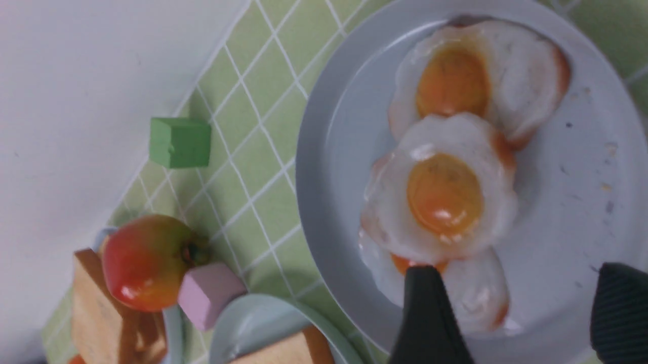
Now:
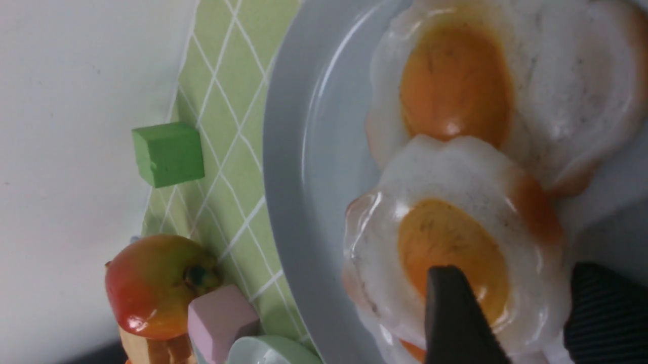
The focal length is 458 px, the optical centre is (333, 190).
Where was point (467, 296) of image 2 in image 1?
on the gripper
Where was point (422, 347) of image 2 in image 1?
[415, 259]
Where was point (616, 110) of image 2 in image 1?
[547, 97]
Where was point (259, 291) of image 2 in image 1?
[252, 263]
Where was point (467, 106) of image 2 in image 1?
[463, 95]
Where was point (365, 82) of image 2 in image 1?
[387, 83]
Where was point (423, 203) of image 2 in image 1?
[430, 156]
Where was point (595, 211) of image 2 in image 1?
[533, 156]
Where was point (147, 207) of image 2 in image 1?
[120, 201]
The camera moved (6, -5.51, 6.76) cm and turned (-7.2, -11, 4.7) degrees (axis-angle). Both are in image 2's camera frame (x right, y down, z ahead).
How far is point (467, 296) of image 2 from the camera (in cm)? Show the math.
Same point in image 1: it moves with the camera, so can't triangulate
Estimated depth ≈ 9.7 cm
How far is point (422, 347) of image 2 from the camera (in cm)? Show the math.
Same point in image 1: (415, 259)
Lens distortion: small
Without the rotation = (415, 259) rotated by (7.2, 11, -4.7) degrees = (512, 192)
Parallax in y = 192 - 347 = -155 px
Pixels from centre = 192 - 190 = 2 px
Depth = (focal length · move down - pixels from centre · move ahead) / parallax = (458 · (-5.51) - 2 · 6.76) / (-155) = (-2523.58 - 13.52) / (-155) = -2537.1 / (-155) = 16.4 cm
